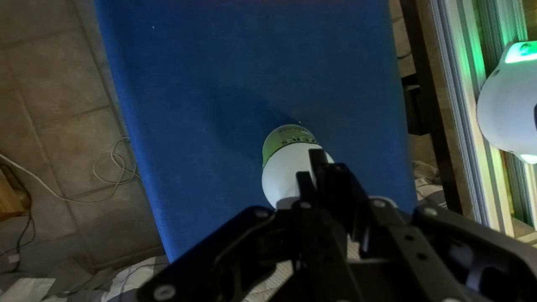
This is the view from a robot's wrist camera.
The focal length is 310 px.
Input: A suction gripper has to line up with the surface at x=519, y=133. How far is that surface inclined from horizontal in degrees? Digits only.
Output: 83
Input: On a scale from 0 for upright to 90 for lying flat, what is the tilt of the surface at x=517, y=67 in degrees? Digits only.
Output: 4
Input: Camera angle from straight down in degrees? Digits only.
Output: 12
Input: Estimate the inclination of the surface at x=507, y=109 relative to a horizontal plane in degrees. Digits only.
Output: 82
